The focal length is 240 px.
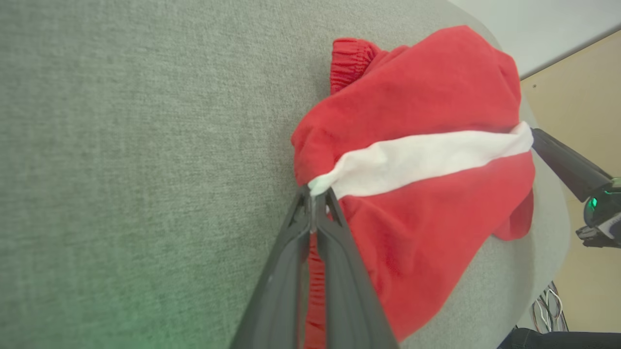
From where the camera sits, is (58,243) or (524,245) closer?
(58,243)

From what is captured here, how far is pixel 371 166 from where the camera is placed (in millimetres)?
117

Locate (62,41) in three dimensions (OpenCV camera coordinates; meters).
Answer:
(-0.098, -0.058, 0.087)

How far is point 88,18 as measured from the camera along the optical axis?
0.093 metres

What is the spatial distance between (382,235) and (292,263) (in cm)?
5.7

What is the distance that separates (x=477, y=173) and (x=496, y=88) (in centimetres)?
5.9

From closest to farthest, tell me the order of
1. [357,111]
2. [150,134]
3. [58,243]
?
[58,243] → [150,134] → [357,111]

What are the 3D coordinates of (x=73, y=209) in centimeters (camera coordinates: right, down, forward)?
(-8.2, 0.8, 7.8)

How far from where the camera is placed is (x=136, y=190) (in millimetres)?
89

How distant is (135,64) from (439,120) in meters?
0.154

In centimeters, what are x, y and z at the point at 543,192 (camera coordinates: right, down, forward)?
(37.2, 0.9, 36.2)

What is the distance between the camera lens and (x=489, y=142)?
0.148 meters

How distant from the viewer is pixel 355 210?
0.360 feet

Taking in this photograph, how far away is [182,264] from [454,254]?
0.439ft

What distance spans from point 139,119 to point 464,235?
172 mm

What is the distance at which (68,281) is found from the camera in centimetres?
7.4

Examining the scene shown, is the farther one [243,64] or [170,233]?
[243,64]

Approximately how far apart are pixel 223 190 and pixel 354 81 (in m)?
0.098

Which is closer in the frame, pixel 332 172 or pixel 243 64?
pixel 332 172

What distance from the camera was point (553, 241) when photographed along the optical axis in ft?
1.144

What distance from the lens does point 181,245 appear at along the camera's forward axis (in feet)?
0.306

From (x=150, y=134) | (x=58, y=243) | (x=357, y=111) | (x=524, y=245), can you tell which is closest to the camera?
(x=58, y=243)

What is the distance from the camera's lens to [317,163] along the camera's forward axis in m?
0.104
